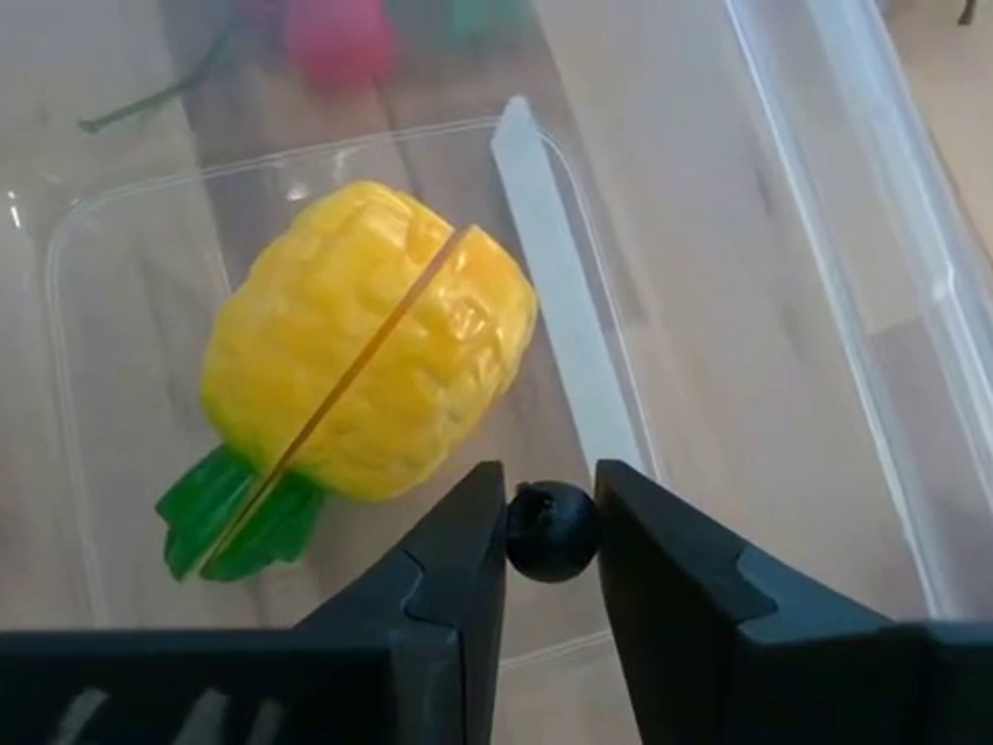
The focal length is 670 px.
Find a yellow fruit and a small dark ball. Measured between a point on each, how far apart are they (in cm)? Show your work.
Yellow fruit: pixel (325, 286), depth ≈ 10.8 cm
Small dark ball: pixel (551, 510), depth ≈ 9.6 cm
Difference across the image ≈ 4.9 cm
Depth difference = 10.8 - 9.6 = 1.2 cm
Straight-line distance = sqrt(difference across the image^2 + depth difference^2) = sqrt(4.9^2 + 1.2^2) = 5.0 cm
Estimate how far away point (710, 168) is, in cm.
16.2
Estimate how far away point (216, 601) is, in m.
0.14
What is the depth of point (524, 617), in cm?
14.0
